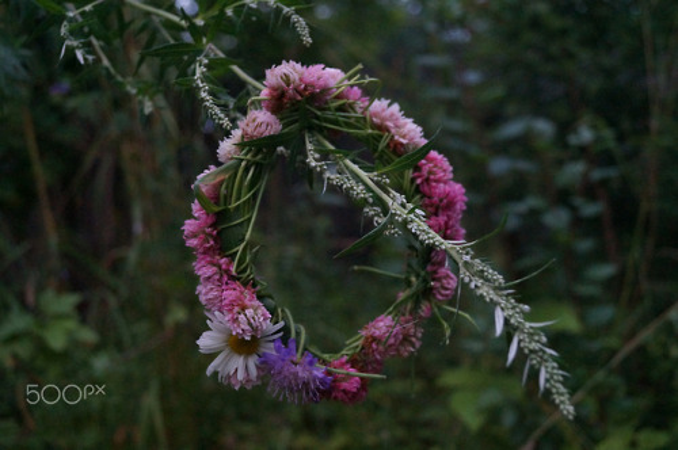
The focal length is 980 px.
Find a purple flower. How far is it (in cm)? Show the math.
Pixel: (293, 373)
Edge pixels: (265, 353), (320, 392)
Apparent size = √((320 - 265)² + (392 - 353)²) = 67 px
True size ≈ 3.6 cm
Distance from the camera = focal length × true size / apparent size = 980 × 3.6 / 67 = 52.7 cm
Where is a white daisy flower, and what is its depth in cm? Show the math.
Pixel: (236, 350)
Edge pixels: (197, 340), (273, 351)
Apparent size = √((273 - 197)² + (351 - 340)²) = 77 px
True size ≈ 4.1 cm
Distance from the camera = focal length × true size / apparent size = 980 × 4.1 / 77 = 52.2 cm
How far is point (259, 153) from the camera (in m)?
0.54
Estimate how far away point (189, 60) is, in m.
0.59
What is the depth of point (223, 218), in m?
0.53
